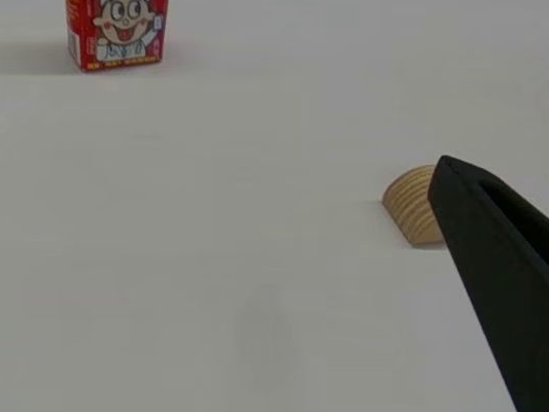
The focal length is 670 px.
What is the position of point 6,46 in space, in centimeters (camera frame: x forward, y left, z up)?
(36.2, 15.4, 9.2)

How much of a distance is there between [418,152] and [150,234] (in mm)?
144

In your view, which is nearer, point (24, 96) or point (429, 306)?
point (429, 306)

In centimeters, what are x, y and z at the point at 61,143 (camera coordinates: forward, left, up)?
(30.2, 10.1, 3.0)

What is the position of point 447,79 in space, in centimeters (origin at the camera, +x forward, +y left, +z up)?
(40.2, -9.4, 7.1)

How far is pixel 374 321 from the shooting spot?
0.25 meters

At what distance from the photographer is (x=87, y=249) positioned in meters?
0.25

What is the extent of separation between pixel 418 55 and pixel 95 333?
0.922ft

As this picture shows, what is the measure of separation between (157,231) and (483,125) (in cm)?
19.2

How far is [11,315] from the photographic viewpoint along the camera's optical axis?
221 mm

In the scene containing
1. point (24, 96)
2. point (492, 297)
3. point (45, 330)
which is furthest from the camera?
point (24, 96)

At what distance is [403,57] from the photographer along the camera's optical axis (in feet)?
1.37

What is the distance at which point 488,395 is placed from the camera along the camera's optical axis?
0.24 metres

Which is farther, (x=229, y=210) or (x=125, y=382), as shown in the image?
(x=229, y=210)

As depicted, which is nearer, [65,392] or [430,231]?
[65,392]

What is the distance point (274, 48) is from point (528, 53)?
0.16m

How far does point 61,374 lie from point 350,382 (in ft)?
0.31

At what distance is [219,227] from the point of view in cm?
27.6

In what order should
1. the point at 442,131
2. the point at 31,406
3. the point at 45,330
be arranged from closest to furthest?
the point at 31,406 → the point at 45,330 → the point at 442,131

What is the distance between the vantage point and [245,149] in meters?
0.32

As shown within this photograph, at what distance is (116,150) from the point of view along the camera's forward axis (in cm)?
30.4

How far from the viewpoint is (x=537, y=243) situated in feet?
0.35

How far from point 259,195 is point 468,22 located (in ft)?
0.81
